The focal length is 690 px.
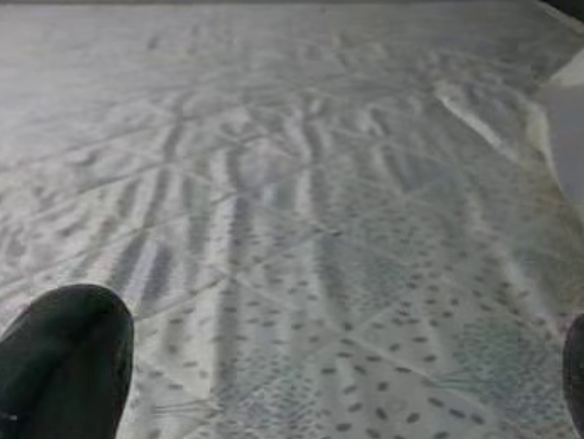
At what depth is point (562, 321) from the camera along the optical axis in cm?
43.0

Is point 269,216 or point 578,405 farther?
point 269,216

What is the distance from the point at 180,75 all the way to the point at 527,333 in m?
0.626

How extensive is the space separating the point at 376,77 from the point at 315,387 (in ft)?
2.009

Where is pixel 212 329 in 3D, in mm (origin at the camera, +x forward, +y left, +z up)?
(419, 49, -68)

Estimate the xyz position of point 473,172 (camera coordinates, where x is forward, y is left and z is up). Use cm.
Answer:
(64.7, -17.0, 4.4)

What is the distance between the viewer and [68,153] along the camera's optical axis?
2.227ft

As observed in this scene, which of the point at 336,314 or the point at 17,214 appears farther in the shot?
the point at 17,214

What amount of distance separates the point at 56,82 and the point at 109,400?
86.0cm

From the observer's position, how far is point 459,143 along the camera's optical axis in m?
0.713

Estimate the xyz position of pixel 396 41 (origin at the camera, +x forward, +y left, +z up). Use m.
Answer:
(1.073, -0.161, 0.270)

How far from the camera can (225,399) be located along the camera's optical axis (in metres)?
0.361

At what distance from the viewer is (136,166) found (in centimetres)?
65.0

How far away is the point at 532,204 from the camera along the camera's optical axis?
58.6 cm

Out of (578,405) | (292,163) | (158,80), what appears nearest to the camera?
(578,405)

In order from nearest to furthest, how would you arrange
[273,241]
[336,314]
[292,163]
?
[336,314] → [273,241] → [292,163]

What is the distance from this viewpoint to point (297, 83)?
88.3 centimetres

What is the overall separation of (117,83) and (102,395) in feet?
2.739

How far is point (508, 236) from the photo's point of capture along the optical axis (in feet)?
1.753

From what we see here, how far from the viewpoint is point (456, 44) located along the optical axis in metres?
1.048

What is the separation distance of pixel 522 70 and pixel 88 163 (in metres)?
0.589

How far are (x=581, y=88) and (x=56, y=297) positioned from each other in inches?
22.40
